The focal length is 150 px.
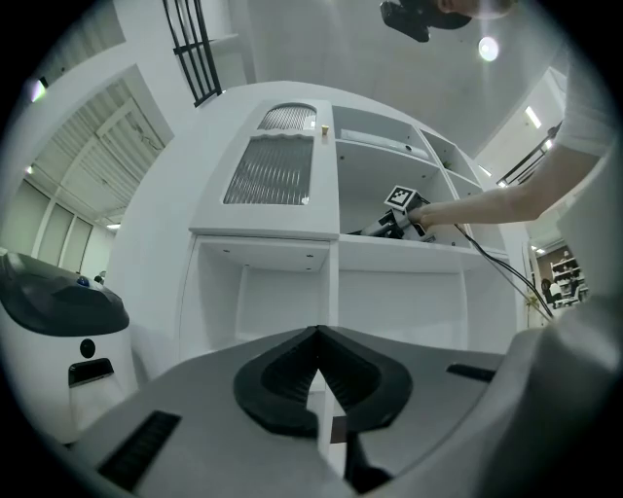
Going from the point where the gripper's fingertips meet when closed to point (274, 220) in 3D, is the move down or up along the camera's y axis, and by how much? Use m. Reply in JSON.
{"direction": "up", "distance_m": 0.107}

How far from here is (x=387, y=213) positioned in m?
0.354

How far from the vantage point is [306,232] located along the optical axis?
0.248 m

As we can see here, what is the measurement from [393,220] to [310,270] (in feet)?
0.895

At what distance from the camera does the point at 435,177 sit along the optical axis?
0.403m

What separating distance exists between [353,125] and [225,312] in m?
0.872

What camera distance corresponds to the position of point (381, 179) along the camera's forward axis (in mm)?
482

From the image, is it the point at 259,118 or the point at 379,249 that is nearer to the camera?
the point at 379,249

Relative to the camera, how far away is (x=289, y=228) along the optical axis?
247mm

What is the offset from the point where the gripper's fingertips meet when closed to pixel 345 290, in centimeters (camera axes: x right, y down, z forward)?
(9.2, 7.5, 35.1)

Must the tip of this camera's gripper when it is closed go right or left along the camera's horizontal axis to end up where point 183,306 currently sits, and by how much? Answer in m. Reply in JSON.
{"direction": "left", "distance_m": 0.251}

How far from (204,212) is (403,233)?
1.480ft

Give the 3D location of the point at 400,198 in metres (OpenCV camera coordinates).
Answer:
(0.220, -0.133, 0.331)

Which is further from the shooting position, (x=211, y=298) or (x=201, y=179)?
(x=201, y=179)

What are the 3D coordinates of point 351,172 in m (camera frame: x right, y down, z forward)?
(0.132, -0.275, 0.470)

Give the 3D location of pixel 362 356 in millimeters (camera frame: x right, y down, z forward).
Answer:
(25, 54, 63)

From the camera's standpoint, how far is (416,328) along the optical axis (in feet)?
1.405

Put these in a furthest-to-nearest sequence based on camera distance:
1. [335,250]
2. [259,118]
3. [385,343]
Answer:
[259,118] > [335,250] > [385,343]

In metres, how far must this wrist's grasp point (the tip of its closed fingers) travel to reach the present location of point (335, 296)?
0.130

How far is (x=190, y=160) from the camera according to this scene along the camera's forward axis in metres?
0.578

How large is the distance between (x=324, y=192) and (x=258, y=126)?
1.121 ft

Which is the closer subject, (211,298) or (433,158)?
(211,298)

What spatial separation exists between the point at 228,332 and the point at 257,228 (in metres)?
0.321

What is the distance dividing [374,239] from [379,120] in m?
0.635

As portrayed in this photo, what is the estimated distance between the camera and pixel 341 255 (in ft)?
1.115

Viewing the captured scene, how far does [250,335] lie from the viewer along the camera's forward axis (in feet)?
1.286

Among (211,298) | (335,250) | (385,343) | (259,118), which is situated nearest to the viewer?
(385,343)
